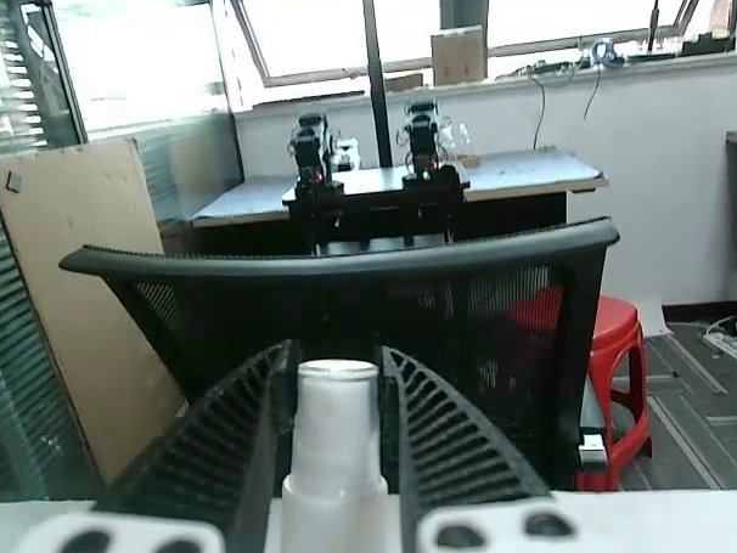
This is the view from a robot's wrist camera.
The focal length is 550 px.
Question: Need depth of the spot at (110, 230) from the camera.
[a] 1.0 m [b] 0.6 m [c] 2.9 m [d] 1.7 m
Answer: [a]

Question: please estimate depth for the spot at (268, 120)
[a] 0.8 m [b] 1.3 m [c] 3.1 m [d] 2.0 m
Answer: [d]

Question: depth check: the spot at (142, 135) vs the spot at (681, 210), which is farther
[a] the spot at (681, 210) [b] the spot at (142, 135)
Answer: [a]

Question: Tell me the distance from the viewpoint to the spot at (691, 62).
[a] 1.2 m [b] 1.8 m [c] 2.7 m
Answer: [b]

